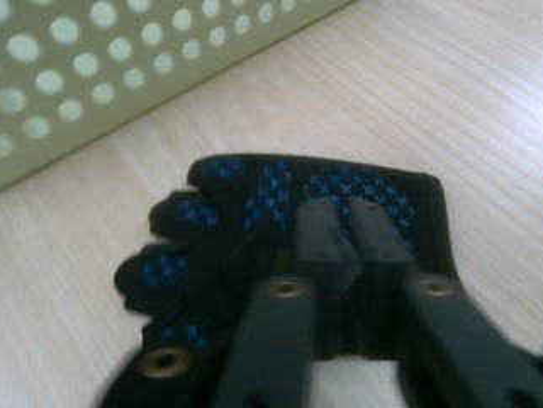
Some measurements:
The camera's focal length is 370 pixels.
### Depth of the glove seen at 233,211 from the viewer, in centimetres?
13.9 centimetres

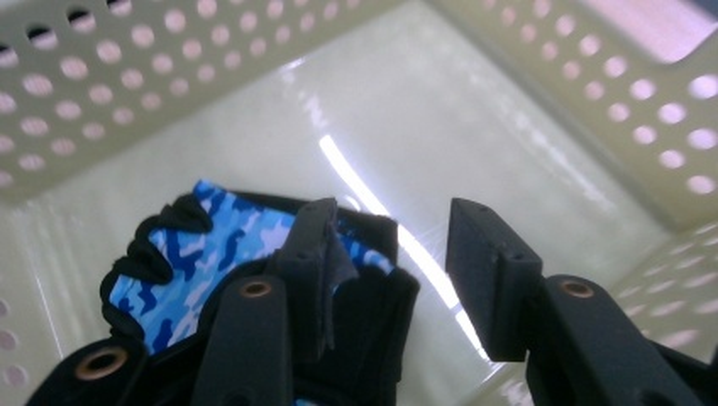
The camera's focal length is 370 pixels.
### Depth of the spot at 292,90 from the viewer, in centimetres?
20.5 centimetres

